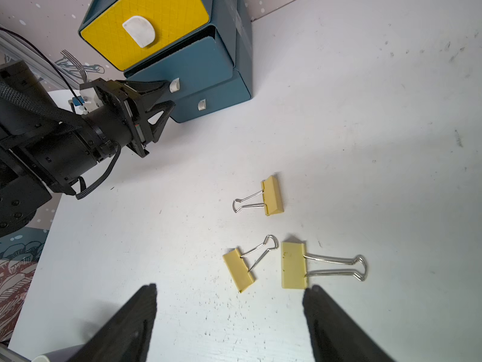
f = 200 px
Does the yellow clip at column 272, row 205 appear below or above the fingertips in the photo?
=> above
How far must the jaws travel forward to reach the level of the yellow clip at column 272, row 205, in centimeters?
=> 18.6 cm
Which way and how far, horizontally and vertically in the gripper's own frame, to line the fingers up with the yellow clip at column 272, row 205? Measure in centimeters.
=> 6.3 cm to the right, 7.6 cm down
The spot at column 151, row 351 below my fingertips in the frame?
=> yes
